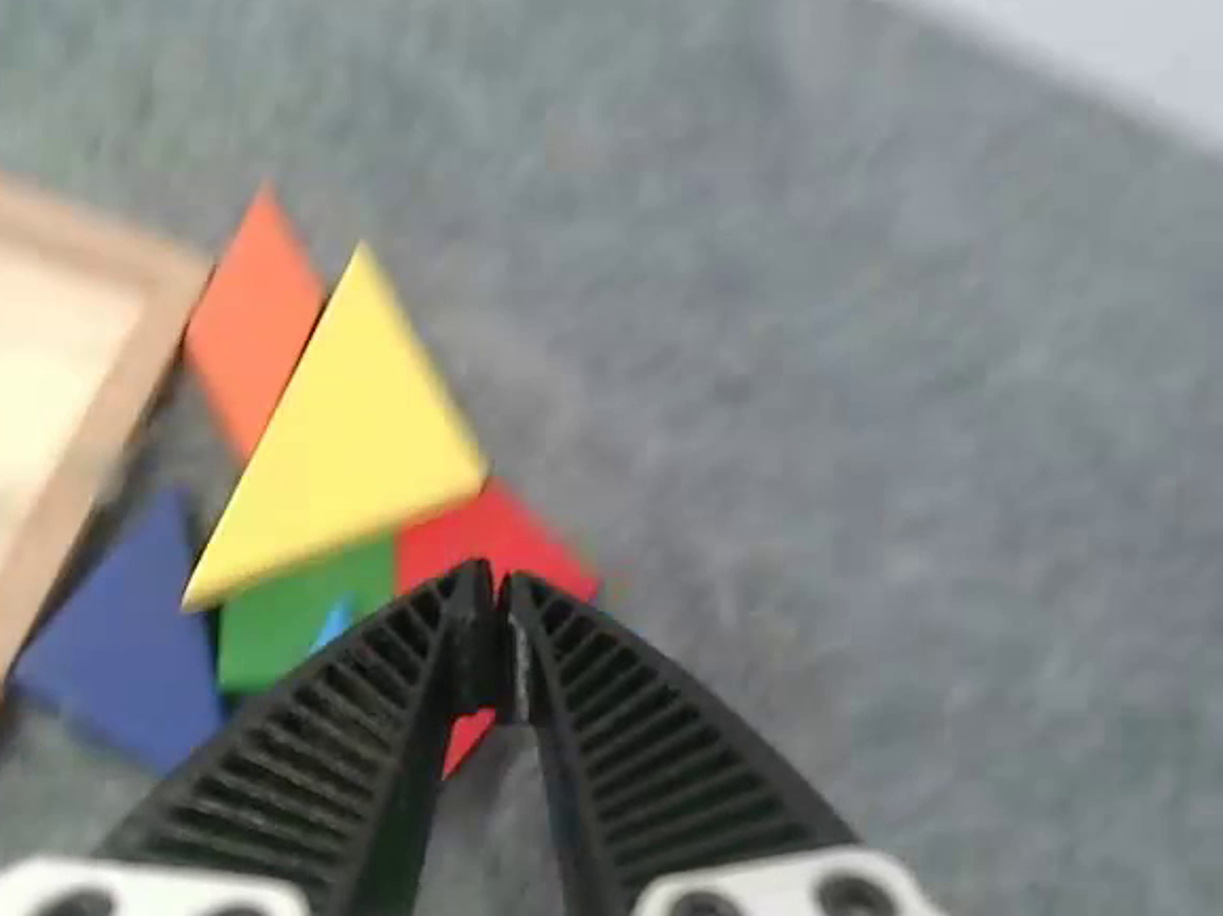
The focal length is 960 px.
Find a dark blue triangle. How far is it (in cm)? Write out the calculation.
Position in the image: (123, 637)
Endpoints: (84, 576), (215, 677)
Size in pixels = √((215 - 84)² + (677 - 576)²) = 165 px
Real size ≈ 3.2 cm
Depth = focal length · real size / size in pixels = 960 · 3.2 / 165 = 18.6 cm
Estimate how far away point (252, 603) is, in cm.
19.5
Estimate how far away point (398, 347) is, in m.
0.229
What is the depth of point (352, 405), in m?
0.219
